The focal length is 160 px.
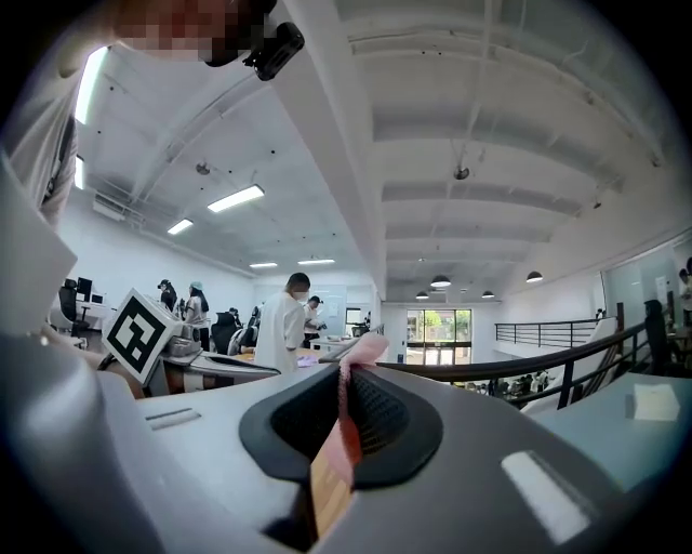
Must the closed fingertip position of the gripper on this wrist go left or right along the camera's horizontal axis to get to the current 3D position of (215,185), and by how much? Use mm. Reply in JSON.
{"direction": "left", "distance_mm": 2870}

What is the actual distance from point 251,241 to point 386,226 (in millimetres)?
4824

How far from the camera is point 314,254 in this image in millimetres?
6427

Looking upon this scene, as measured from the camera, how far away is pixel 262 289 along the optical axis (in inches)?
257.38

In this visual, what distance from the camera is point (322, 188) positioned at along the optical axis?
10.345ft

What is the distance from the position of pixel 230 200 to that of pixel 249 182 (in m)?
1.069

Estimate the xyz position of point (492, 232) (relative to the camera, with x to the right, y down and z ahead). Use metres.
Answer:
(4.370, -1.480, 3.777)

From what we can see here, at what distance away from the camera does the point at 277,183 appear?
2.956 metres

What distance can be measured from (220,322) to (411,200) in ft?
13.521

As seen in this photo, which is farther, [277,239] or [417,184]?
[277,239]

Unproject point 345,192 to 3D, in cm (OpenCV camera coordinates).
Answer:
(0.0, -69.7, 117.4)

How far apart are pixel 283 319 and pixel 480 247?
6.271 metres

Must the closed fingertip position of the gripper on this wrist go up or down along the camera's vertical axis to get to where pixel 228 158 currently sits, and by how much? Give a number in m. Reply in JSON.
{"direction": "up", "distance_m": 2.294}

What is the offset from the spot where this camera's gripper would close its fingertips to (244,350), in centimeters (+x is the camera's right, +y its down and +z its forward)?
(-114.2, 72.7, 151.6)

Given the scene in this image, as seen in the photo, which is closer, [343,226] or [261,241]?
[343,226]

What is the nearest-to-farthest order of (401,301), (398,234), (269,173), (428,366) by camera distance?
(428,366) → (269,173) → (398,234) → (401,301)

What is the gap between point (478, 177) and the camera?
238.7 centimetres

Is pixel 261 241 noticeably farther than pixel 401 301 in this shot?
No

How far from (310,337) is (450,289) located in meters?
6.157

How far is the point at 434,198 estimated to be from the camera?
299.7 centimetres

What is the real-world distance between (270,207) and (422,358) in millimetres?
7743

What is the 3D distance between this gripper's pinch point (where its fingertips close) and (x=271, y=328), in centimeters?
111.0

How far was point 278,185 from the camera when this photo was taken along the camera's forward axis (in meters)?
3.012

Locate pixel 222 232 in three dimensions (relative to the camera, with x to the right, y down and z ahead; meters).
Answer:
(-4.270, -1.728, 4.759)

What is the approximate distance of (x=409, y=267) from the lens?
6.421 metres

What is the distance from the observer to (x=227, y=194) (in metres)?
3.077

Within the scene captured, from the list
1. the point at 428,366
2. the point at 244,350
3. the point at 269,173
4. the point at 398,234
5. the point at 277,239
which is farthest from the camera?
the point at 277,239
